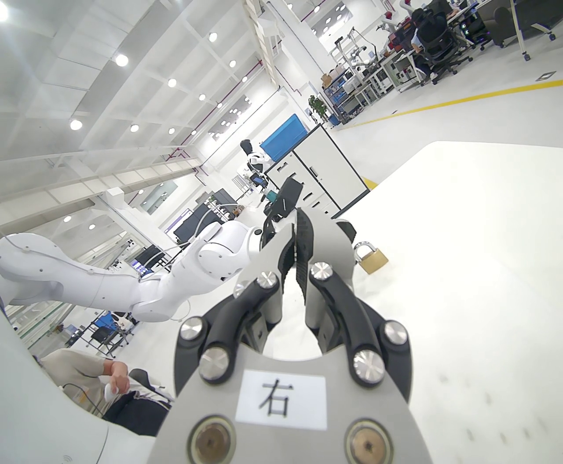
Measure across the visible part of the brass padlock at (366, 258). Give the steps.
True span ≈ 4.3 cm
Edges: (360, 265), (377, 248)
Span in the image = √((377 - 360)² + (265 - 248)²) = 24 px
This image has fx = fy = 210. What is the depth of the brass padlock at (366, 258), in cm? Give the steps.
Distance from the camera = focal length · true span / span in the image = 210 · 4.3 / 24 = 37.6 cm
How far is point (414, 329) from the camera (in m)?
0.26
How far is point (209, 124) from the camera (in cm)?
652.2
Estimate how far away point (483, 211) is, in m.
0.30
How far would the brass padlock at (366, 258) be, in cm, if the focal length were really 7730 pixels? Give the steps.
Distance from the camera = focal length · true span / span in the image = 7730 · 4.3 / 24 = 1385.0 cm
